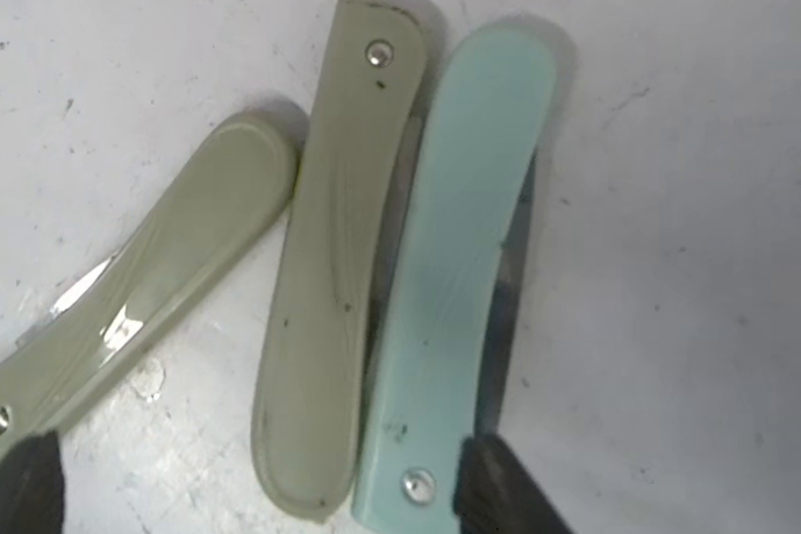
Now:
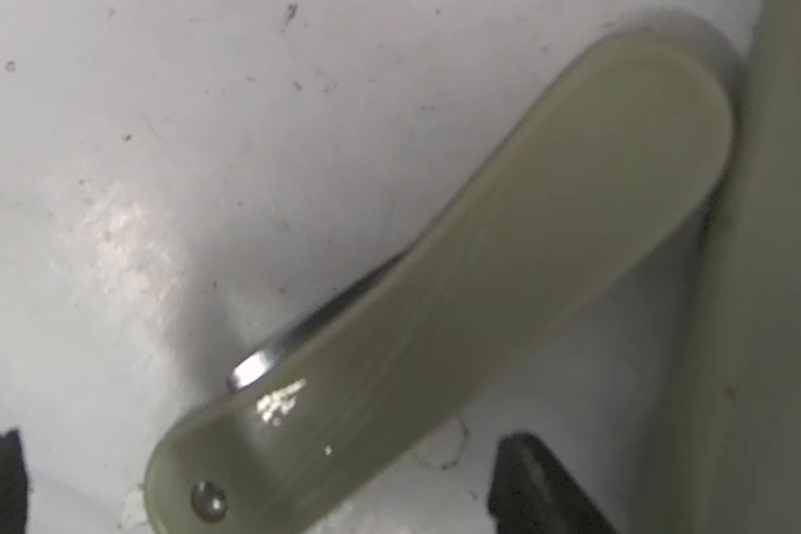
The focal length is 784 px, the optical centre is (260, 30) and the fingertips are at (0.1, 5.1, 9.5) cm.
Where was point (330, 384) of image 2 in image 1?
[77, 341]
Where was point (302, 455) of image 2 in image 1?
[58, 389]
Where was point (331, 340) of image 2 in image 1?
[75, 308]
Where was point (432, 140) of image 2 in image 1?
[149, 182]
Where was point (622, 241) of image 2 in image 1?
[231, 236]
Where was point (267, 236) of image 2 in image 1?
[50, 248]
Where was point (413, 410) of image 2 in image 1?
[125, 354]
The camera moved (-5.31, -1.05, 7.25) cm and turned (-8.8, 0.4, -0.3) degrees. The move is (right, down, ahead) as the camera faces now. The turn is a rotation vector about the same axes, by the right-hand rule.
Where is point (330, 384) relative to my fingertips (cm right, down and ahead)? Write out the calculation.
Match in image 1: (77, 341)
Lens distortion: small
With the camera's turn undone = (77, 341) rotated by (8.8, -0.4, 0.3) degrees = (79, 208)
Shift in x = 79 - 330 = -251 px
Pixels from centre = 79 - 260 = -181 px
Depth = (focal length · move right - pixels from centre · move ahead) / shift = (784 · (-5.31) - (-181) · 7.25) / (-251) = (-4163.04 - (-1312.25)) / (-251) = -2850.79 / (-251) = 11.4 cm
Right of the camera ≈ 1.0 cm
Down from the camera ≈ 4.8 cm
Offset = (right, down, depth) - fingertips = (1.0, 4.8, 11.4) - (0.1, 5.1, 9.5) = (0.9, -0.3, 1.9) cm
Would the fingertips close on that exact spot? no
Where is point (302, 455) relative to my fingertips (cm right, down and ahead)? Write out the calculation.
Match in image 1: (58, 389)
Lens distortion: small
With the camera's turn undone = (58, 389) rotated by (8.8, -0.4, 0.3) degrees = (62, 251)
Shift in x = 62 - 302 = -240 px
Pixels from centre = 62 - 260 = -198 px
Depth = (focal length · move right - pixels from centre · move ahead) / shift = (784 · (-5.31) - (-198) · 7.25) / (-240) = (-4163.04 - (-1435.5)) / (-240) = -2727.54 / (-240) = 11.4 cm
Right of the camera ≈ 0.6 cm
Down from the camera ≈ 5.8 cm
Offset = (right, down, depth) - fingertips = (0.6, 5.8, 11.4) - (0.1, 5.1, 9.5) = (0.5, 0.7, 1.9) cm
Would the fingertips close on that exact spot? maybe
